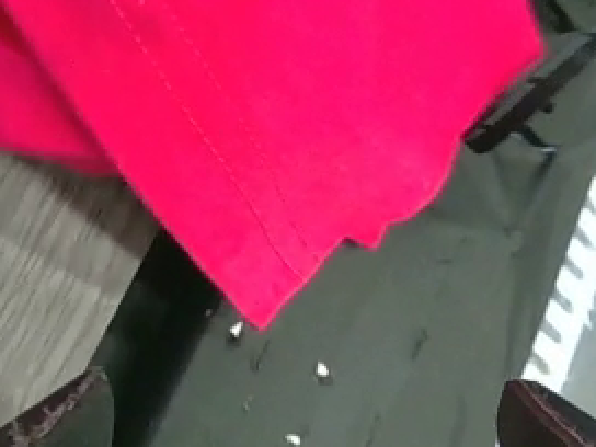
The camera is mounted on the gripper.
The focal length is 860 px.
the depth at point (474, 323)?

The camera sees point (474, 323) at a depth of 24.4 cm.

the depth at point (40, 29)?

The camera sees point (40, 29) at a depth of 14.2 cm.

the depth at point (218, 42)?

The camera sees point (218, 42) at a depth of 15.1 cm.

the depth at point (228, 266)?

The camera sees point (228, 266) at a depth of 16.2 cm.

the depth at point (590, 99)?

The camera sees point (590, 99) at a depth of 27.0 cm.

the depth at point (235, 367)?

The camera sees point (235, 367) at a depth of 19.6 cm.

